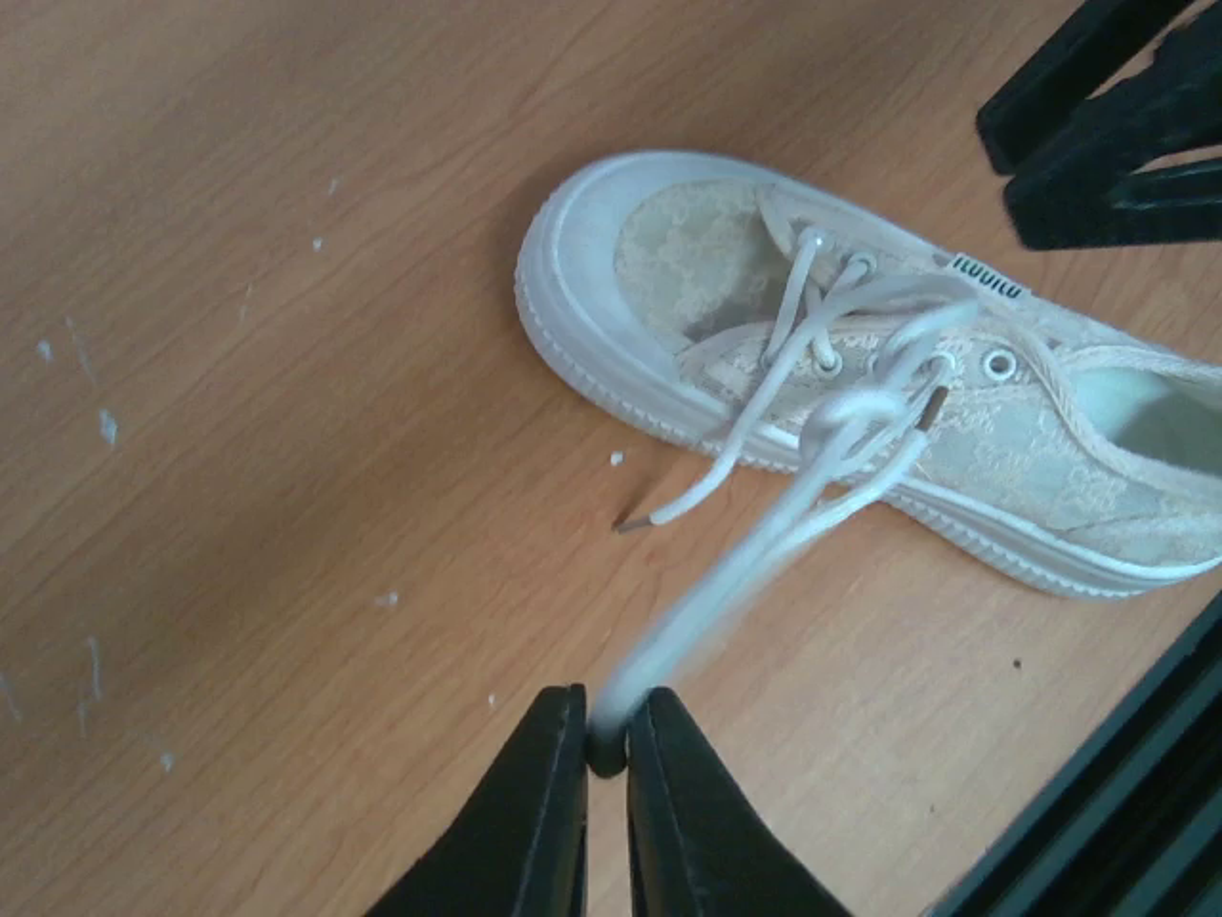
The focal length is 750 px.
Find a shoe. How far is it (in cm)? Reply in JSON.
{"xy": [753, 319], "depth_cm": 24.8}
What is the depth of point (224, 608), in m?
0.261
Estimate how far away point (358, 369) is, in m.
0.276
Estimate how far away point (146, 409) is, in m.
0.272
